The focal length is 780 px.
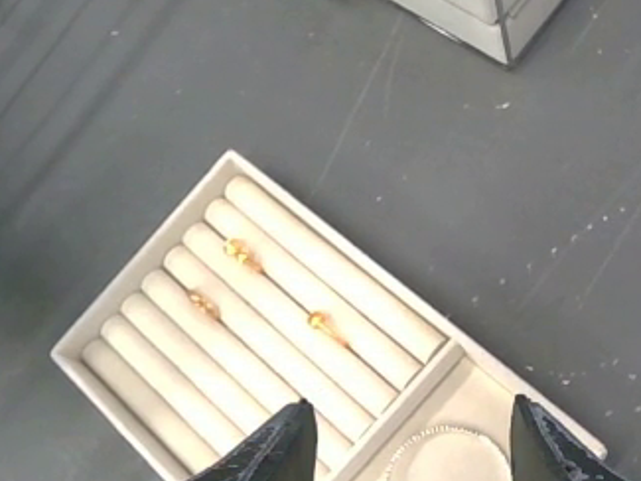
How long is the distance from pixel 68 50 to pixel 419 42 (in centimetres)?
21.4

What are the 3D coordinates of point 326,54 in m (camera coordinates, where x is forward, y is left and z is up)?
(0.431, -0.005, 0.099)

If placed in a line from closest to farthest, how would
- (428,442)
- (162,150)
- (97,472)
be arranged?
(428,442) → (97,472) → (162,150)

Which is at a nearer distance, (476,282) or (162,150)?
(476,282)

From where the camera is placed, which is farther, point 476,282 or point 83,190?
point 83,190

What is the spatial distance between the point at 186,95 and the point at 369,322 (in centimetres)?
18.0

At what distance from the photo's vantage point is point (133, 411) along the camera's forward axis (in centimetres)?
37.9

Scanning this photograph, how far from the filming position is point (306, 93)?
42.6 cm

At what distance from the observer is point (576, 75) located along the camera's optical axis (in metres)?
0.38

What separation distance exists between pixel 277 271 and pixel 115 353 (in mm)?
90

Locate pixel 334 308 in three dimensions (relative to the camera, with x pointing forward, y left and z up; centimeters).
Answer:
(36.2, -0.7, -3.2)

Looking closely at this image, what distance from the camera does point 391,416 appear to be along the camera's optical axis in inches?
13.04

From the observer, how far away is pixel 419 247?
0.37 metres

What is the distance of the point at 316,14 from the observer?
442 mm

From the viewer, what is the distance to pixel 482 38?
379mm

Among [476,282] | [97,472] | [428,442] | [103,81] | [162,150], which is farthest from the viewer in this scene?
[103,81]

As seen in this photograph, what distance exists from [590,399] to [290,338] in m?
0.14

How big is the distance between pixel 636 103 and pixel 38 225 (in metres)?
0.32

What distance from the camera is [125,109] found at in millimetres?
463

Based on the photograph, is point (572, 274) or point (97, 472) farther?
point (97, 472)

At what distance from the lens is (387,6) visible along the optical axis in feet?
1.41

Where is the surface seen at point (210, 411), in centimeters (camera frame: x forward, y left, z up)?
(36.6, 5.1, -8.0)

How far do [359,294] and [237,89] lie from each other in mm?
148
